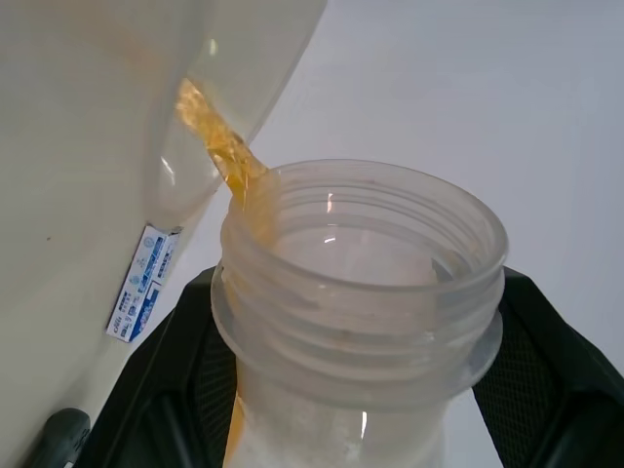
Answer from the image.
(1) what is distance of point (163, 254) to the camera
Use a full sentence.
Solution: The camera is separated from point (163, 254) by 521 mm.
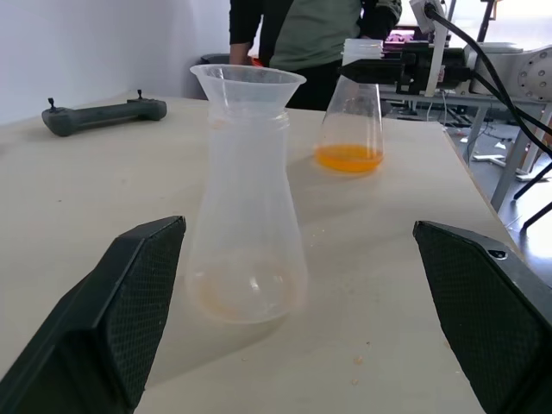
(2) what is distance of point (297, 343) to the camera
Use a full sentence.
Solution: The camera is separated from point (297, 343) by 201 mm.
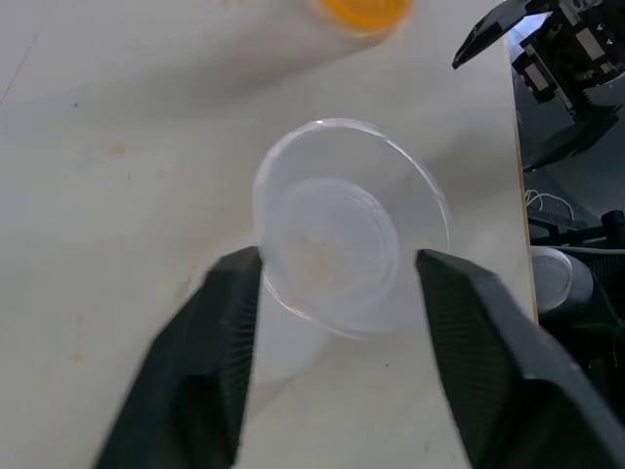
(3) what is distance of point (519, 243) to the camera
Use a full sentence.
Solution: The camera is separated from point (519, 243) by 303 mm.
